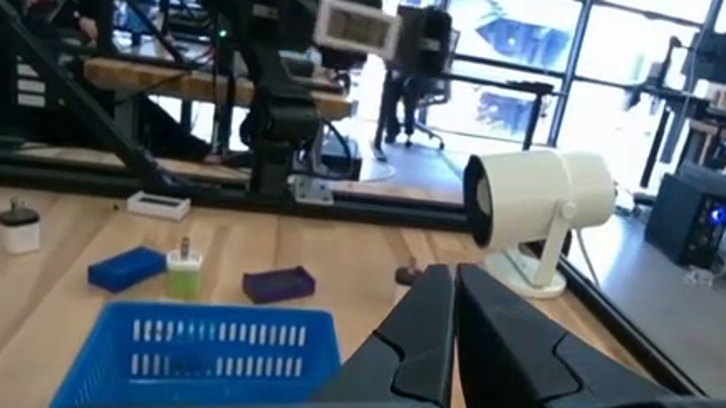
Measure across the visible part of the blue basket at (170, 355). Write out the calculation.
Real size: about 15.5 cm
Edge pixels: (77, 357), (335, 348)
Apparent size = sqrt((335 - 77)^2 + (357 - 348)^2) = 258 px
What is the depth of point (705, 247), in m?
3.232
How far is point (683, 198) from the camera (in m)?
3.271
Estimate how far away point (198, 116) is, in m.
1.817
